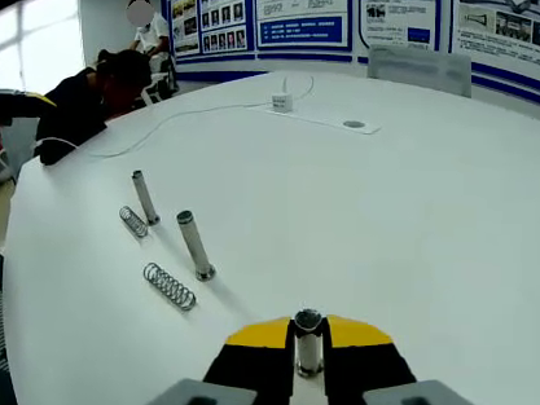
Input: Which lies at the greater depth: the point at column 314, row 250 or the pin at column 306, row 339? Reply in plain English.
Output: It would be the point at column 314, row 250.
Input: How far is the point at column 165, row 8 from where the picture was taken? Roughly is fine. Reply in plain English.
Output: I'd say 360 centimeters.
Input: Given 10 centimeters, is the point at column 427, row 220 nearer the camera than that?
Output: no
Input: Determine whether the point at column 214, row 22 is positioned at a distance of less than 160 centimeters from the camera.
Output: no
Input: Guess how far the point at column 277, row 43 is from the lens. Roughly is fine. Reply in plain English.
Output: Somewhere near 249 centimeters.
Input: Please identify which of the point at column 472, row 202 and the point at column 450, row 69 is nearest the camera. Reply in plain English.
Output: The point at column 472, row 202, I think.
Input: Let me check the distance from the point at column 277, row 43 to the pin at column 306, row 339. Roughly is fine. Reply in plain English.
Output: Best guess: 293 centimeters.
